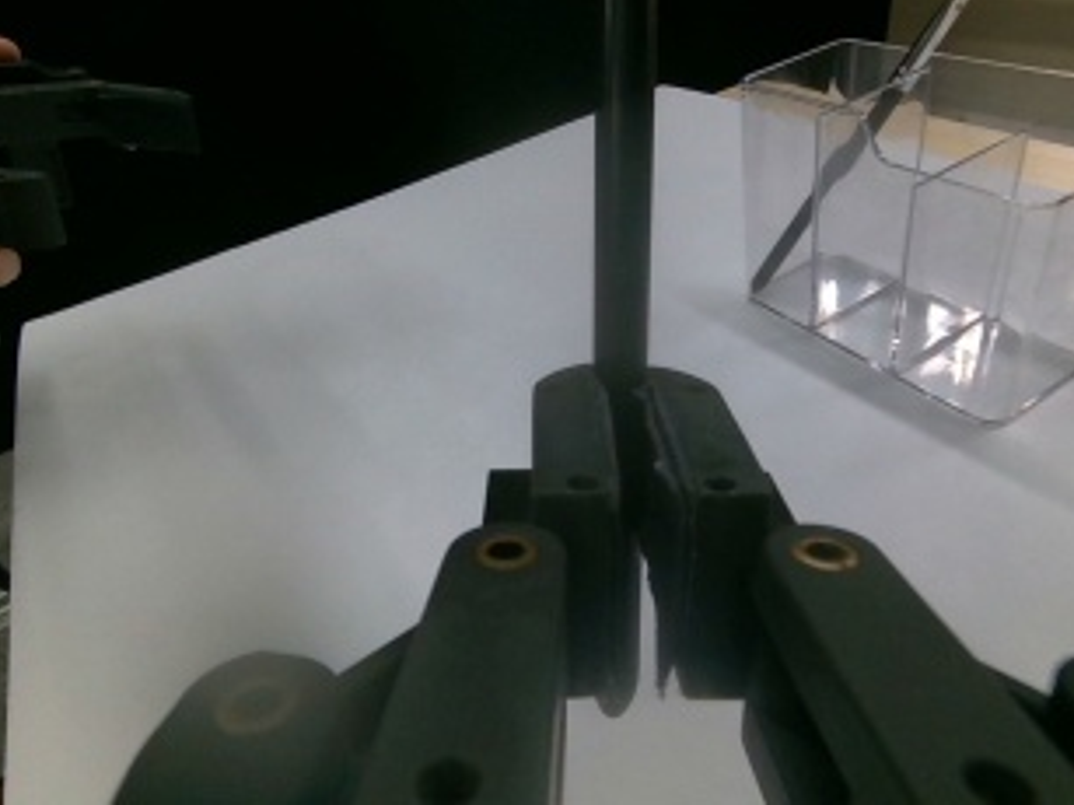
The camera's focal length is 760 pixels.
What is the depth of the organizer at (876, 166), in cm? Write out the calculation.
Actual size ≈ 12.0 cm
Opposite edges: (914, 387), (963, 58)
Size in pixels = √((963 - 914)² + (387 - 58)²) = 333 px
Distance = focal length × actual size / size in pixels = 760 × 12.0 / 333 = 27.4 cm
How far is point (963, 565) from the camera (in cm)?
22.3
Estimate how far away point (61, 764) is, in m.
0.22
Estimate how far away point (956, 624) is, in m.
0.21
